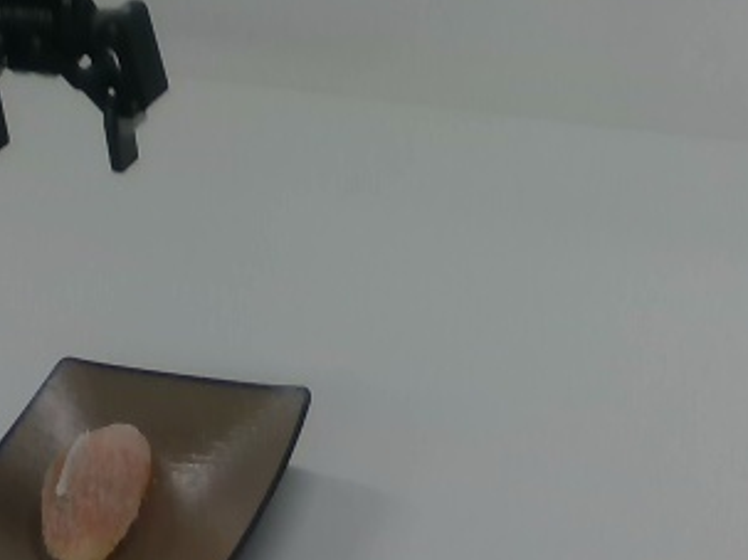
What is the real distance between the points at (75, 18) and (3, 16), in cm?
4.8
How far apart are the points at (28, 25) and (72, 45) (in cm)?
2.9
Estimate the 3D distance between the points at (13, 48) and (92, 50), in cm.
4.5
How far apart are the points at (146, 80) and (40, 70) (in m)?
0.062
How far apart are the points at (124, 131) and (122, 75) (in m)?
0.041
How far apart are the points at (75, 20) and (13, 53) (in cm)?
5.2
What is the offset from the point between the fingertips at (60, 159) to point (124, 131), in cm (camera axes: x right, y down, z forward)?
4.4, -1.5, -4.0
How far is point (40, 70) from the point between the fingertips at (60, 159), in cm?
6.7
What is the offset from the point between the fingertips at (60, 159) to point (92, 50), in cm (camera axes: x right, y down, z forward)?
2.5, -6.3, -3.5
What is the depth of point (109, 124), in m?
0.868
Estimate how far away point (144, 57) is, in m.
0.849
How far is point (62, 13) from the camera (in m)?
0.842
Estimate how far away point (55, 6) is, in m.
0.841
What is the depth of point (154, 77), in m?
0.862
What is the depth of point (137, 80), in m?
0.843
